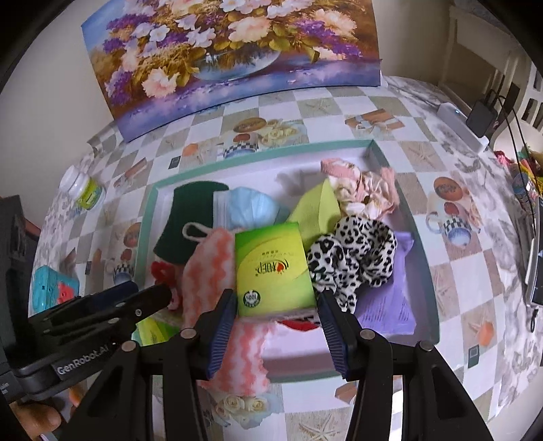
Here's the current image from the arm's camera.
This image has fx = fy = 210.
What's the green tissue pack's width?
about 47 millimeters
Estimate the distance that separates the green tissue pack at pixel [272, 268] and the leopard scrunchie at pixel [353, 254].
about 61 millimeters
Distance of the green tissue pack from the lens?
about 131 millimeters
